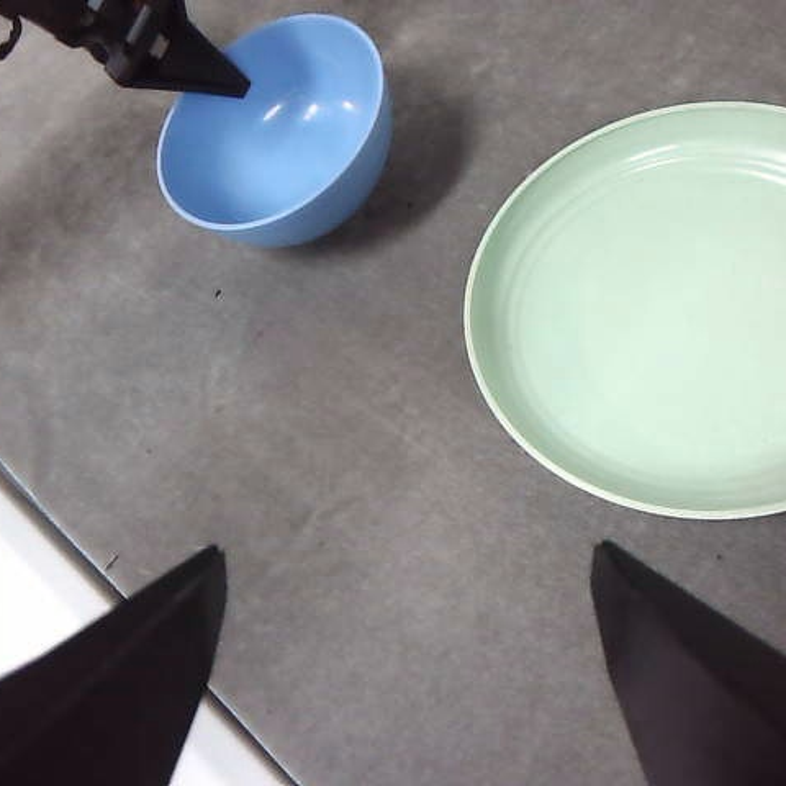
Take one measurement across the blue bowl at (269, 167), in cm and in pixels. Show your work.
Actual span ≈ 13.1 cm
Opposite edges: (198, 225), (372, 45)
Span in the image = √((372 - 198)² + (225 - 45)²) = 250 px
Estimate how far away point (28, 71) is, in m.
0.573
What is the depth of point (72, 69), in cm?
55.7
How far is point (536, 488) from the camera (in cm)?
32.8
